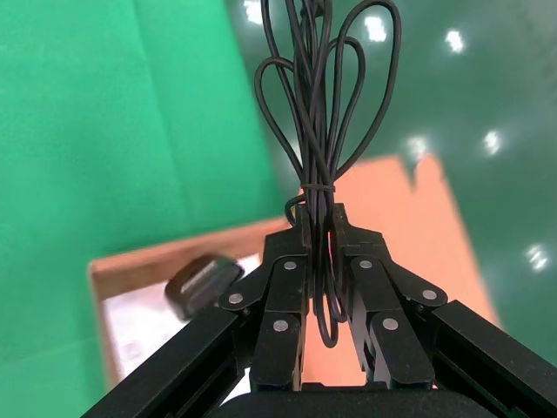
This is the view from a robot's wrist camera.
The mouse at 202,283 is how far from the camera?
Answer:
12.4 inches
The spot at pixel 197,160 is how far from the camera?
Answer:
15.8 inches
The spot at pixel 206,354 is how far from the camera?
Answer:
3.4 inches
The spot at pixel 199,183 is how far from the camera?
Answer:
15.5 inches
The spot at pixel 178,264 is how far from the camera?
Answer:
13.1 inches
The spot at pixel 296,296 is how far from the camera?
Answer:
3.9 inches
